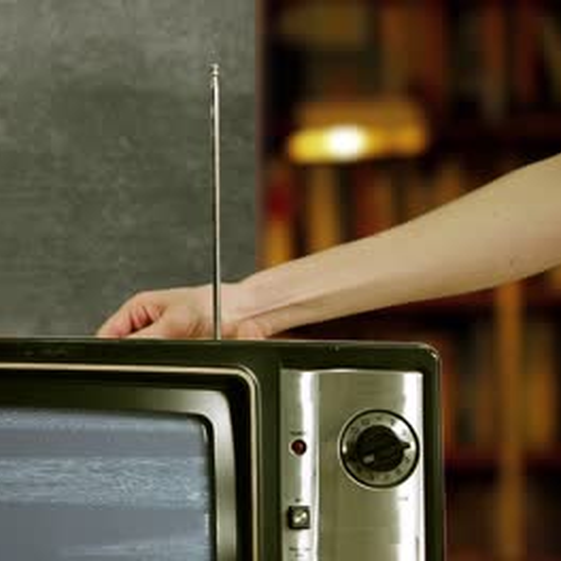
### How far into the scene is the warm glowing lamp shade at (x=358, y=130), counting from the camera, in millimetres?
about 3037 mm

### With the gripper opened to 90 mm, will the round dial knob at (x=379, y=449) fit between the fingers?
yes

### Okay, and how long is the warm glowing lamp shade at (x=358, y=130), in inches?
about 8.2 in

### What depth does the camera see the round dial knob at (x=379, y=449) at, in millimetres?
about 1476 mm

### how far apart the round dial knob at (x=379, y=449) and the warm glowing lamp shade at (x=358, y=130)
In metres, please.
about 1.615 m

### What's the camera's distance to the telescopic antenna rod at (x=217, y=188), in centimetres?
about 155.6 cm

